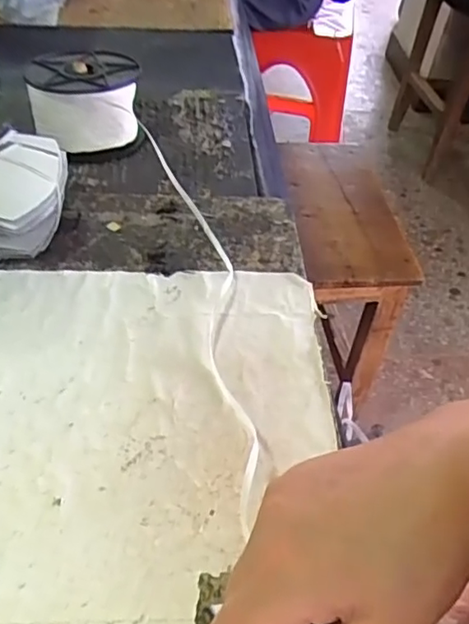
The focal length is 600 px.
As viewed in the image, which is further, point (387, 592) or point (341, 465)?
point (341, 465)

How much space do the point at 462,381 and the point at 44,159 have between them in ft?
3.841

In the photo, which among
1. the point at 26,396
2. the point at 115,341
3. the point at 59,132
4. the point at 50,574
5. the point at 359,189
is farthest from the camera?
the point at 359,189

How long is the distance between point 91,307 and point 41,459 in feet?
0.367

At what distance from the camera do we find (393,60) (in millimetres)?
2327

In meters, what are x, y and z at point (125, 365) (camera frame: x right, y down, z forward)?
(-0.065, 0.032, 0.355)

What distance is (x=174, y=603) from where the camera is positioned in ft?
0.860

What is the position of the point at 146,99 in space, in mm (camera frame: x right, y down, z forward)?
(-86, -209, 598)

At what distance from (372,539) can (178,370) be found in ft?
0.578

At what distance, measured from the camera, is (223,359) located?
1.196 feet

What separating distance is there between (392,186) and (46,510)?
1.797 m

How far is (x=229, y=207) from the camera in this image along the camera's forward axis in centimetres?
47.1

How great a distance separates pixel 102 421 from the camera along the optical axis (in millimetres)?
327

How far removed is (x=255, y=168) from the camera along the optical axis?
53.2 cm

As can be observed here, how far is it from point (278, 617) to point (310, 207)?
2.441 ft

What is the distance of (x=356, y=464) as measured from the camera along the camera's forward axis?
0.233 m

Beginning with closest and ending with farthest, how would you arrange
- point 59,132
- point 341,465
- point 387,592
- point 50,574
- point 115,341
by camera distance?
point 387,592
point 341,465
point 50,574
point 115,341
point 59,132

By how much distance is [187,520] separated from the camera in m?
0.290

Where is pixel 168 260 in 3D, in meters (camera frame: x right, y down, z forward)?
(-0.047, -0.036, 0.423)

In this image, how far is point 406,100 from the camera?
2.155 metres

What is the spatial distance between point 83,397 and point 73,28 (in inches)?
22.27

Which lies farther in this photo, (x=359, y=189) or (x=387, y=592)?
(x=359, y=189)
